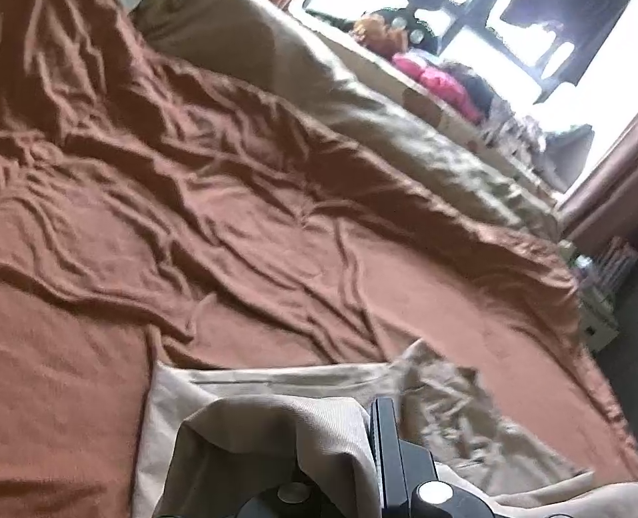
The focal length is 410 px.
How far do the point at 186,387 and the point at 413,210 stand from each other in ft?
2.075

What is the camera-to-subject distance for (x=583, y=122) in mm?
1834

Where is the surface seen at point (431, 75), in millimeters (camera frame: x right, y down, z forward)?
(470, -813, 1623)

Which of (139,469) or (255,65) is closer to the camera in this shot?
(139,469)

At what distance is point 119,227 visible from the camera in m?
0.435

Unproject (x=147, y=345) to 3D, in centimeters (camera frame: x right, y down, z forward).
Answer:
(-15.6, 7.4, 34.0)

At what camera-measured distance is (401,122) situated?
1091 millimetres

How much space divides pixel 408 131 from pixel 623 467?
3.287 ft

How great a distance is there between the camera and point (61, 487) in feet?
0.665

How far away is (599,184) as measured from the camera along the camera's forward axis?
60.05 inches

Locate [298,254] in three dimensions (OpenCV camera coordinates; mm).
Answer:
(-29, -7, 586)

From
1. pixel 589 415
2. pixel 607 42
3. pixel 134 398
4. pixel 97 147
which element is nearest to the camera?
pixel 134 398

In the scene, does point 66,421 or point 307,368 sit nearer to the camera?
point 66,421

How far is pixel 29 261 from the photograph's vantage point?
12.93 inches

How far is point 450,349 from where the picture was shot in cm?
59.2

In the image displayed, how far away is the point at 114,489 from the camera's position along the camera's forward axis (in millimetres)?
224

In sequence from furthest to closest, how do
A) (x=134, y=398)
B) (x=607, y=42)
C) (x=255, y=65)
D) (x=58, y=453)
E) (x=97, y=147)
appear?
1. (x=607, y=42)
2. (x=255, y=65)
3. (x=97, y=147)
4. (x=134, y=398)
5. (x=58, y=453)

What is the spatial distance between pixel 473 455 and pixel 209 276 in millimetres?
372

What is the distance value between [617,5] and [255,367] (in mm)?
2398

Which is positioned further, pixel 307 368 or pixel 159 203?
pixel 159 203

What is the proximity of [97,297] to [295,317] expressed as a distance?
0.225 m

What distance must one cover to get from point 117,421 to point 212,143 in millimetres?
521

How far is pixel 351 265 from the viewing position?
0.630 m
